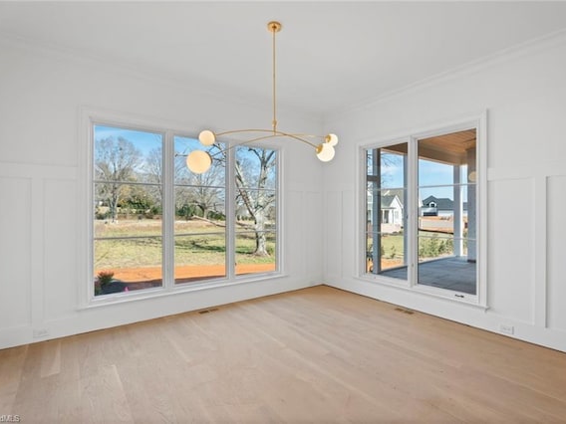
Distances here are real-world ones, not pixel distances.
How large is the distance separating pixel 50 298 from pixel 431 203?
15.6ft

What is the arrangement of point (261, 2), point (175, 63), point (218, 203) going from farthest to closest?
point (218, 203)
point (175, 63)
point (261, 2)

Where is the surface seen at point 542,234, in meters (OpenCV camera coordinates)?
(2.66, 0.23, 3.03)

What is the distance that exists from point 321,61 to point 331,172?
7.49 ft

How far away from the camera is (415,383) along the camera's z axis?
7.99 ft

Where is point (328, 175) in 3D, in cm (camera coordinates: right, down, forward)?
(84, -67, 562)

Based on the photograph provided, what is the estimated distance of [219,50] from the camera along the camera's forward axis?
3394mm

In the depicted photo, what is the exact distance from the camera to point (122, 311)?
3809 mm

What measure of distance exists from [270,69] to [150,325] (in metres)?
3.48

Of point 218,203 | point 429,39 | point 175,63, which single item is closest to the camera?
point 429,39

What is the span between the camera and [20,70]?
10.7 ft

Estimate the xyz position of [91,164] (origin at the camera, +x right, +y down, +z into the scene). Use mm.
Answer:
(-2221, -550, 3663)

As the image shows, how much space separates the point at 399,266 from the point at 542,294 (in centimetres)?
181

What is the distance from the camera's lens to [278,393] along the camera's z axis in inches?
93.0

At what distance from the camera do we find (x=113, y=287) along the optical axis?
3.87 metres

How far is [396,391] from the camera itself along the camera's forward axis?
2.34 m

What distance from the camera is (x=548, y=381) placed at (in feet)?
7.88

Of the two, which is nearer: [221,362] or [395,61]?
[221,362]

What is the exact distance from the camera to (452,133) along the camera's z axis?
12.9ft

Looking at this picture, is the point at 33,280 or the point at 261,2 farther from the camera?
the point at 33,280

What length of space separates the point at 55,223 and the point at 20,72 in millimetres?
1586

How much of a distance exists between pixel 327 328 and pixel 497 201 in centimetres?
245

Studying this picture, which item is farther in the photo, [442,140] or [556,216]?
[442,140]
